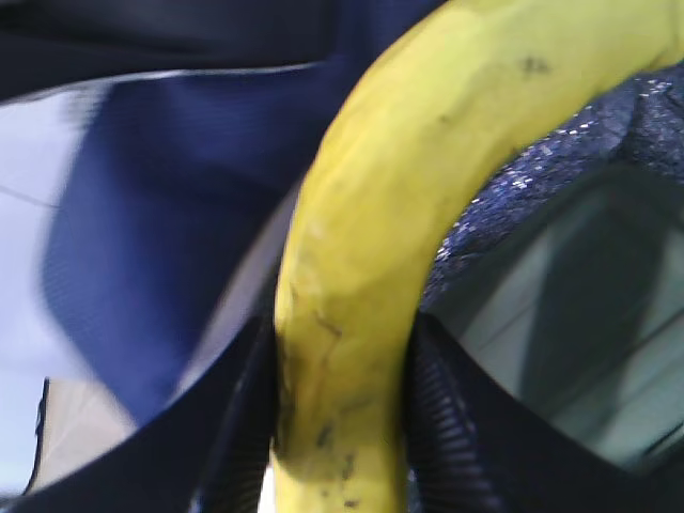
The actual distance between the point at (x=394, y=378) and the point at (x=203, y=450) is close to 0.046m.
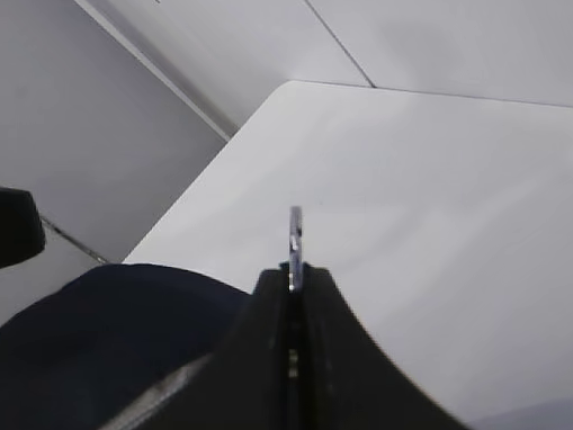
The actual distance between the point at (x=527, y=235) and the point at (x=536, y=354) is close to 0.079m.
